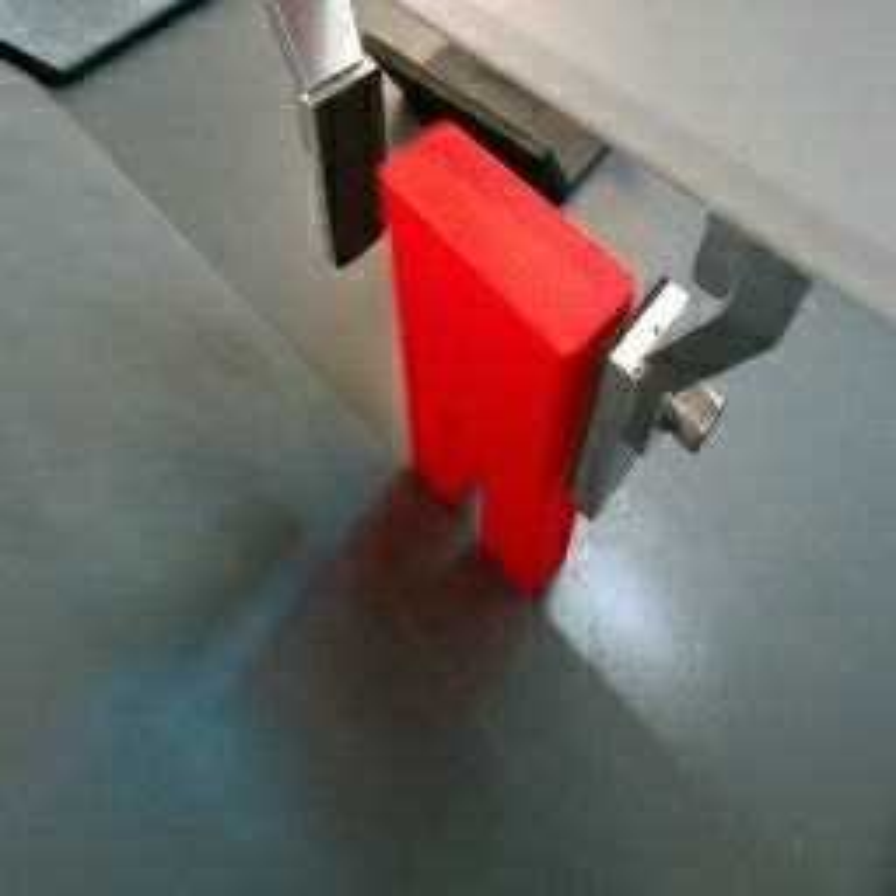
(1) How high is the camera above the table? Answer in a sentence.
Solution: The camera is at 18.5 centimeters.
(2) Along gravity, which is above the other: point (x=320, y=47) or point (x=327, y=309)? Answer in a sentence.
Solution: It's point (x=320, y=47).
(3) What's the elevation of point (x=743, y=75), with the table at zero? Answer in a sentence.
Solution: Its height is 15.0 centimeters.
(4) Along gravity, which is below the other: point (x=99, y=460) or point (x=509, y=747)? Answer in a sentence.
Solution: It's point (x=509, y=747).
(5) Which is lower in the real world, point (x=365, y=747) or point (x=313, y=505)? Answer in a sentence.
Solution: Point (x=313, y=505) is lower.
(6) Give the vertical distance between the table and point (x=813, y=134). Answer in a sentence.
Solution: Its height is 14.9 centimeters.
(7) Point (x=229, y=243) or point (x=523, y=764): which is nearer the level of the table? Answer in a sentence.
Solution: It's point (x=229, y=243).
